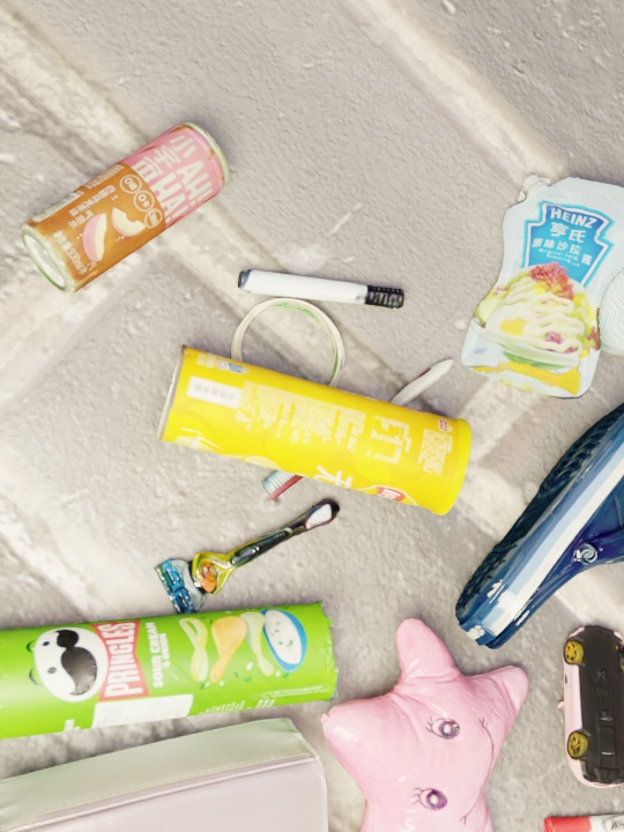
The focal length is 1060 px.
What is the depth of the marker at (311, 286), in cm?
81.4
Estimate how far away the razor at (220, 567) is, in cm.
75.9
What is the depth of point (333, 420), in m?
0.713
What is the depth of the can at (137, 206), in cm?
75.2
